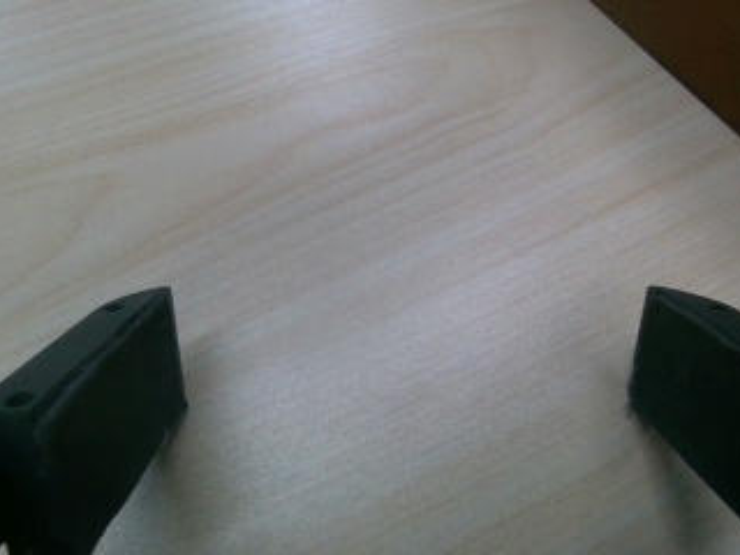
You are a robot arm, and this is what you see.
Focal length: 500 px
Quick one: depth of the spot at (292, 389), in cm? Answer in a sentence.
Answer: It's about 10.3 cm away.
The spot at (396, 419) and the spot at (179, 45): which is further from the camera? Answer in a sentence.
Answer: The spot at (179, 45) is farther.
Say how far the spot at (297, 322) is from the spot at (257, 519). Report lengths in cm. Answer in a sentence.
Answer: It comes to 3.9 cm.
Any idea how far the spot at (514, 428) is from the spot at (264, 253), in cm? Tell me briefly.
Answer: About 6.6 cm.
